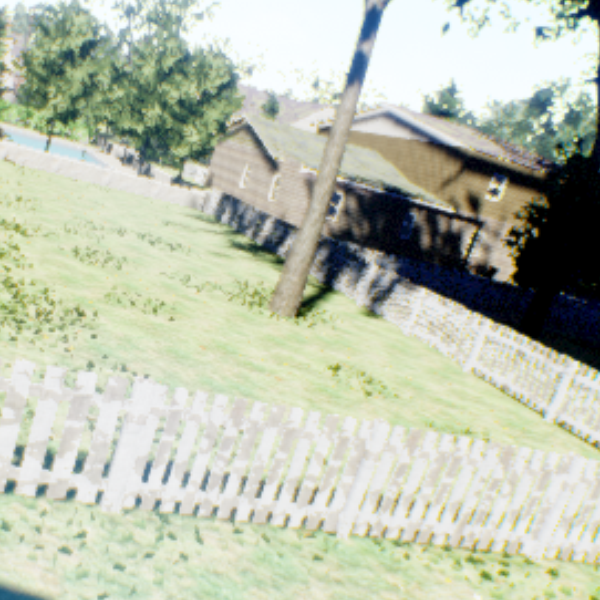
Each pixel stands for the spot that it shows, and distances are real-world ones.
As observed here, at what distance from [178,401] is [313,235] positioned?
1087cm

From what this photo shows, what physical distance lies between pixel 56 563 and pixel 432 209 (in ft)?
122

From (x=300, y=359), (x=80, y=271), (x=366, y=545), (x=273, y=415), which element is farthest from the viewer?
(x=80, y=271)

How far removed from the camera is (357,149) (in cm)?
5143

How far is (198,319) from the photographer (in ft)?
46.3

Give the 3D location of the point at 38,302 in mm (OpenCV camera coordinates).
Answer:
(-4538, 38, 11658)

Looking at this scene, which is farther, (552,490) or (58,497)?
(552,490)

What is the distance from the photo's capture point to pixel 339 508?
24.1 ft

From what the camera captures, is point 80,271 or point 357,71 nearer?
point 80,271

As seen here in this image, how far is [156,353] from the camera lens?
11.2 m

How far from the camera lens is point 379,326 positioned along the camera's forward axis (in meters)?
19.7

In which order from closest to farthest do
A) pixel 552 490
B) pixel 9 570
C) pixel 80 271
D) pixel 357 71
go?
pixel 9 570 → pixel 552 490 → pixel 80 271 → pixel 357 71

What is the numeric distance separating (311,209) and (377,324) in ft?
15.1

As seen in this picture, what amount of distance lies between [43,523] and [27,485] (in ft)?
1.33

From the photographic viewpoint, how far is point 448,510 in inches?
312

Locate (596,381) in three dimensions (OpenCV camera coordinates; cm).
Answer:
(529, 153, 1473)

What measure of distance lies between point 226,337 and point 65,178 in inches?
832

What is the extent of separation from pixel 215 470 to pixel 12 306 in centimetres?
590

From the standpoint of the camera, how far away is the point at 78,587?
5.12 meters

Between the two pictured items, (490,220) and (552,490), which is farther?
(490,220)

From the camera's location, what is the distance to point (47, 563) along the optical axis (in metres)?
5.24

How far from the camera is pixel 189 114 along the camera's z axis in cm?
3535

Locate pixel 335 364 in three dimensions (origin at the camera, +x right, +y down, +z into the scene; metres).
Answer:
(0.57, 1.25, 14.28)
